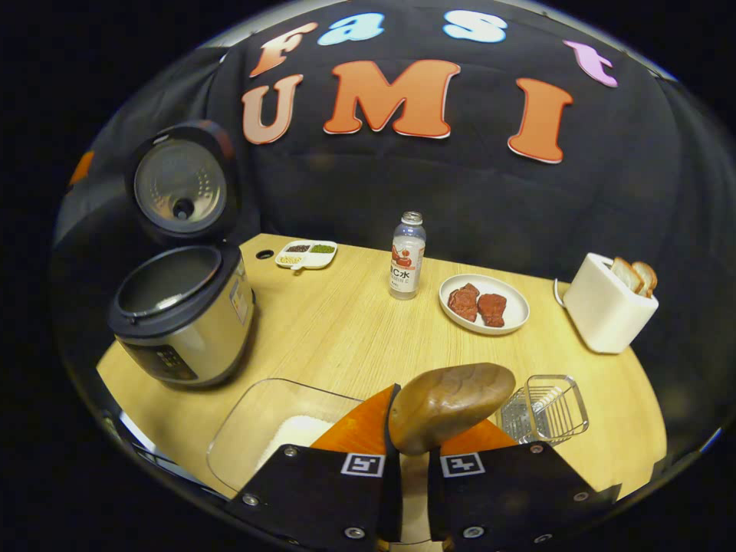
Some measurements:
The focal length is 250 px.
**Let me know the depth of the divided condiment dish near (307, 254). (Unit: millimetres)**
666

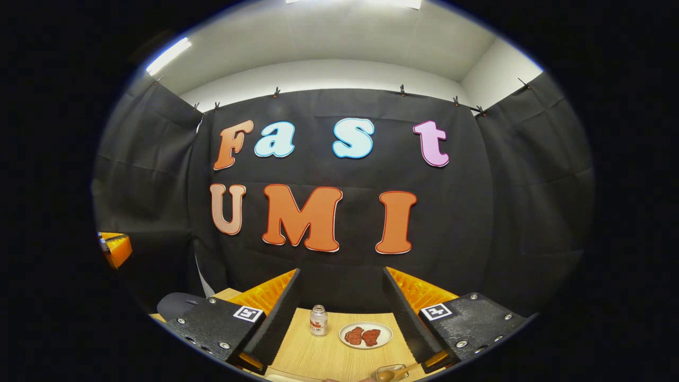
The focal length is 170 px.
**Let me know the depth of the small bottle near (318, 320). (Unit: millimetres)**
406

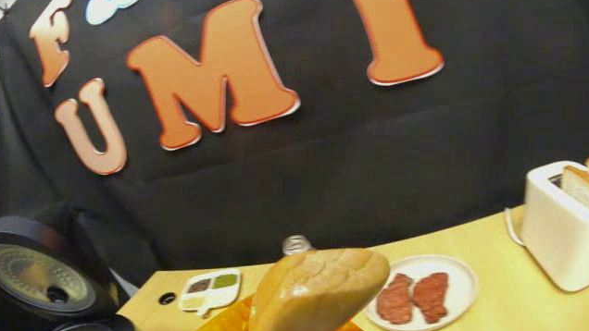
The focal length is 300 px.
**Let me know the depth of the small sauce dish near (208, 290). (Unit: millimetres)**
629

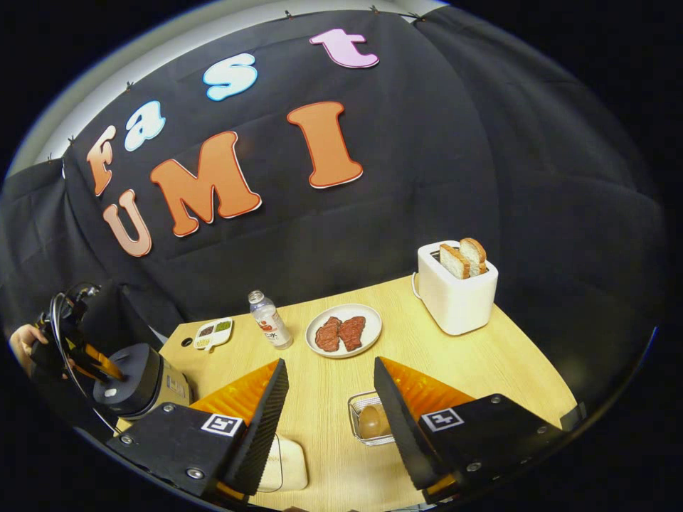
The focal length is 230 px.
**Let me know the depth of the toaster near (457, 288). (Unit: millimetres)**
398

